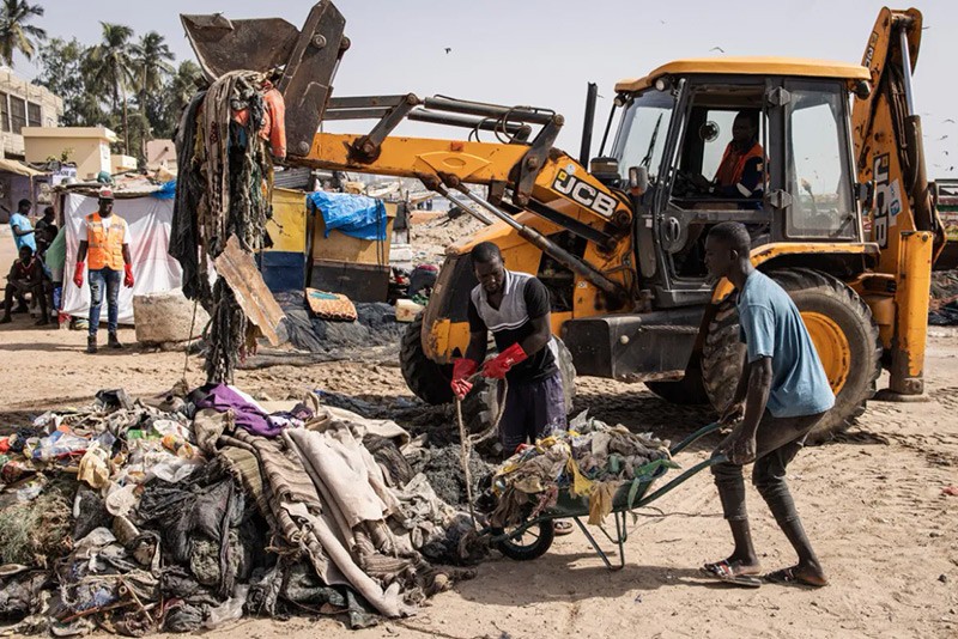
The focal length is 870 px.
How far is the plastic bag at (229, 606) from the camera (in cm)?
422.7
